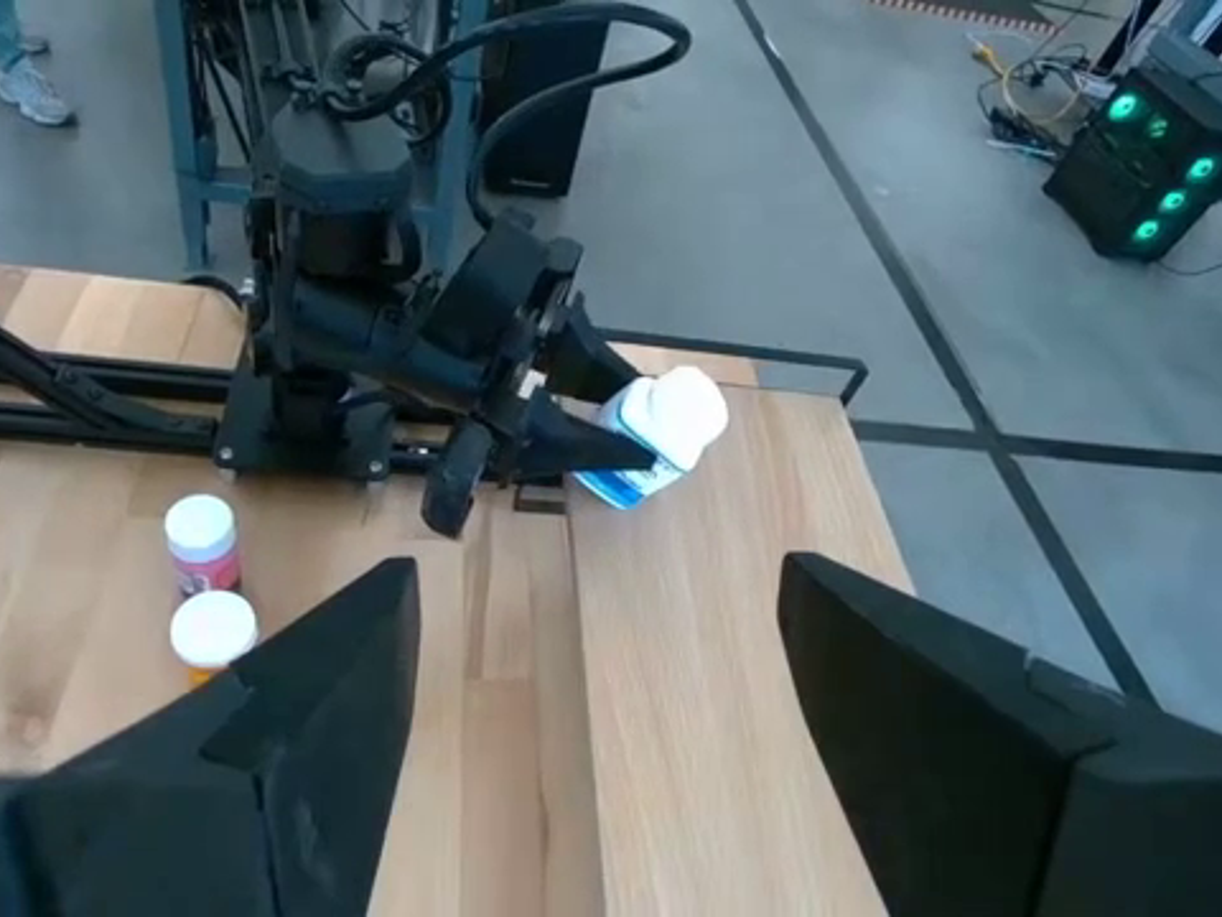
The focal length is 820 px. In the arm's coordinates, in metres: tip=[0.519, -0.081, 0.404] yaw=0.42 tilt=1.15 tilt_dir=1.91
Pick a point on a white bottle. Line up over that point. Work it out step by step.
White bottle: at (668, 411)
Where the gripper would land: below the image
Gap right in the image ~ 0.090 m
Gap up in the image ~ 0.238 m
Image right, in the arm's axes = (cos(yaw), sin(yaw)) = (cos(0.42), sin(0.42)) = (0.913, 0.408)
Image up, in the arm's axes = (-sin(yaw), cos(yaw)) = (-0.408, 0.913)
Move = gap right * image right + gap up * image up = 0.090 * (0.913, 0.408) + 0.238 * (-0.408, 0.913) = (-0.015, 0.254) m
Target = tip + move = (0.519, -0.081) + (-0.015, 0.254) = (0.504, 0.173) m
Distance to move = sqrt((-0.015)**2 + 0.254**2) = 0.254 m
Lined up before moving (within 0.02 m)? 0.254 >= 0.02, so no
